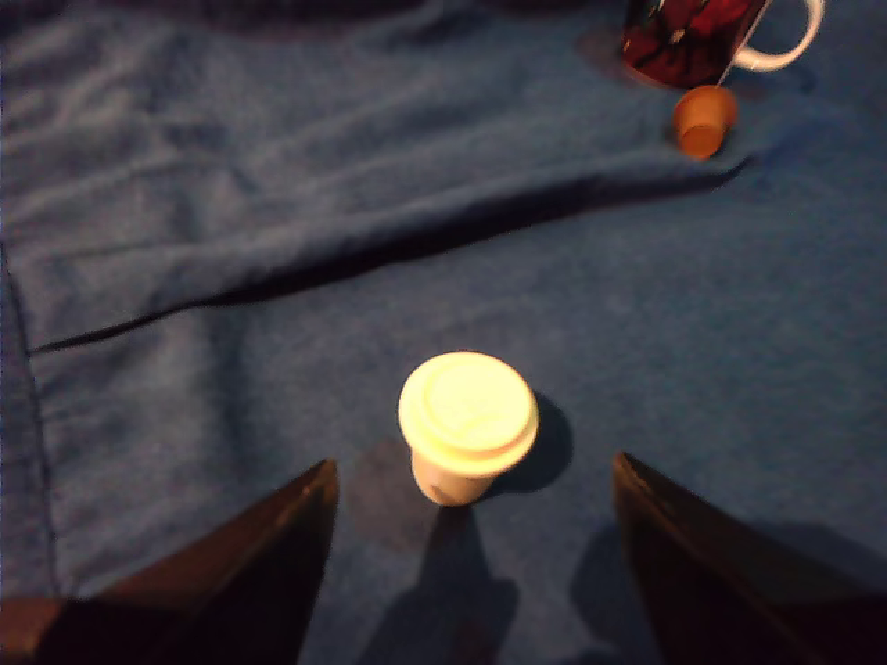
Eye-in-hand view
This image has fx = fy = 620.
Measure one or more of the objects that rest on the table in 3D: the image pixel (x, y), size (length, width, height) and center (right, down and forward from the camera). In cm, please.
1. white paper cup: [466, 419], [3.3, 3.3, 3.8], [0.4, 3.1, 17.0] cm

